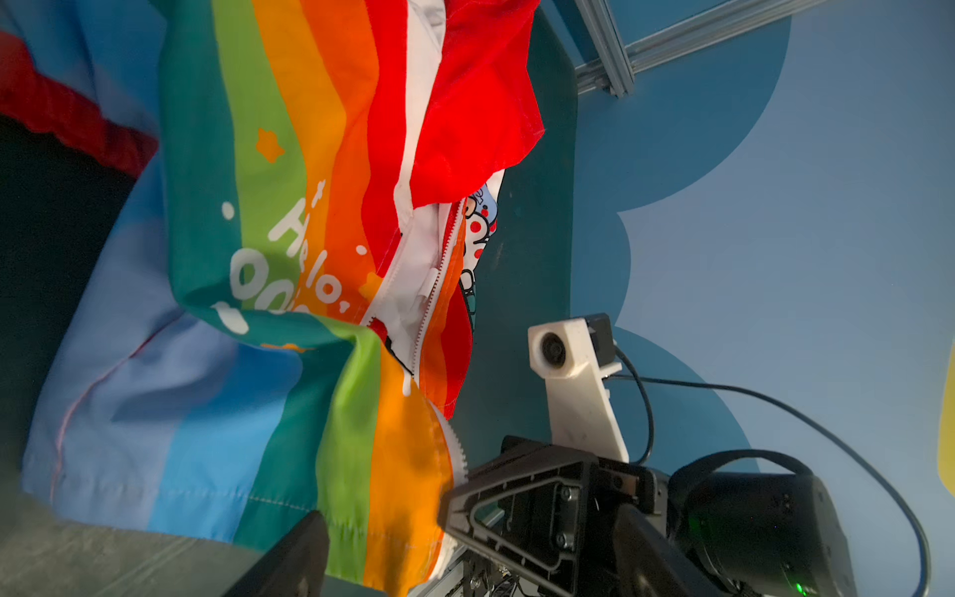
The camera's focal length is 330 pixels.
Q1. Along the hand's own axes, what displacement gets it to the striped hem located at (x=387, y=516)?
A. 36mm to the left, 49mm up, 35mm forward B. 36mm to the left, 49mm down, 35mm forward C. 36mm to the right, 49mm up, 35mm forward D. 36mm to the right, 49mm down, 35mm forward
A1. B

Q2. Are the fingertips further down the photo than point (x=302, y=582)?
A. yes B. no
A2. B

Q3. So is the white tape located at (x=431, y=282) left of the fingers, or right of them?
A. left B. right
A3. A

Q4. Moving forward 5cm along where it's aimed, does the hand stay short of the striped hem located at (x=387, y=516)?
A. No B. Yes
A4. A

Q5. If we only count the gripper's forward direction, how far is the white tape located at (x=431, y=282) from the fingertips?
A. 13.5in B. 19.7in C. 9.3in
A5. C

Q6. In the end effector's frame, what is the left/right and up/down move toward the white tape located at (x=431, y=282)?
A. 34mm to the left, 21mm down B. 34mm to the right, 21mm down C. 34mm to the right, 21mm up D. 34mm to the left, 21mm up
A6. A

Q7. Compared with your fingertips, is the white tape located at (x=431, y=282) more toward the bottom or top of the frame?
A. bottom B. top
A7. B

